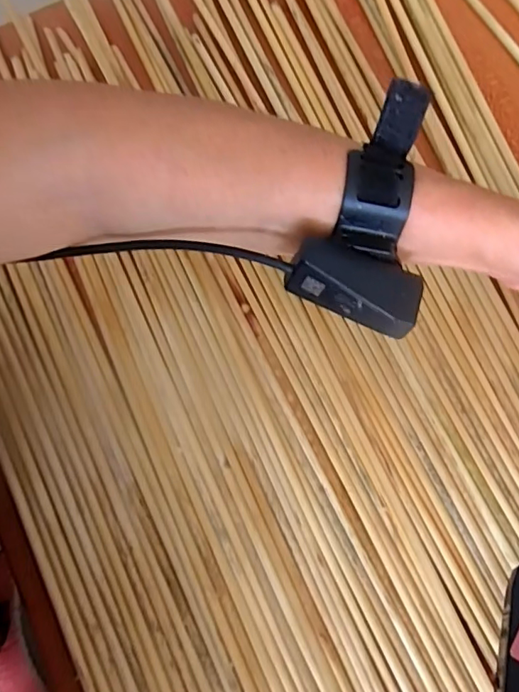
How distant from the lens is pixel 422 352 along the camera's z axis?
355 mm

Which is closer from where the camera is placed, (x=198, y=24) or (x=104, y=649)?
(x=104, y=649)

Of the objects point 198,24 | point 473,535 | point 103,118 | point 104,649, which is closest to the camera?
point 103,118

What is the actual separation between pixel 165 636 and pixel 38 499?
12.3 cm

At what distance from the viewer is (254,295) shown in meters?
0.391

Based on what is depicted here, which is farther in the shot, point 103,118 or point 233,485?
point 233,485

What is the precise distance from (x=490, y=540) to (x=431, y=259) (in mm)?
187

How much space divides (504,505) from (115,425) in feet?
0.892

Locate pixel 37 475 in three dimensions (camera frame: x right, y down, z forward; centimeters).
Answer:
(-14.0, 8.7, 39.8)

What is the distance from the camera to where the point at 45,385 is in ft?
1.370

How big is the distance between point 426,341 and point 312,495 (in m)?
0.131

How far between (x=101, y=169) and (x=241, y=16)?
0.874ft

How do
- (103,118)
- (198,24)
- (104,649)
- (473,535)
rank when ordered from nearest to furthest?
(103,118) → (473,535) → (104,649) → (198,24)

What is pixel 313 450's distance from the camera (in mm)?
362

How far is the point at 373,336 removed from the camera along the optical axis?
0.369 meters

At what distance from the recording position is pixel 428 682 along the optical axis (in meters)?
0.321

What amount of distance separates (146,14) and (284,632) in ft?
1.574

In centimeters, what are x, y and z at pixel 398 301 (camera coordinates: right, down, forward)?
(7.7, -2.3, 27.1)

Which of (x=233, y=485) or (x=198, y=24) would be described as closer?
(x=233, y=485)

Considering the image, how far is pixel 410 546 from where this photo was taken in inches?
13.24

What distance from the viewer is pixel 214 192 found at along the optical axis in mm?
270

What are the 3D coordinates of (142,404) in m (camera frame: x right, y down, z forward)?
(-0.074, 0.041, 0.397)

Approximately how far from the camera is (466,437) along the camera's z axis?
338mm
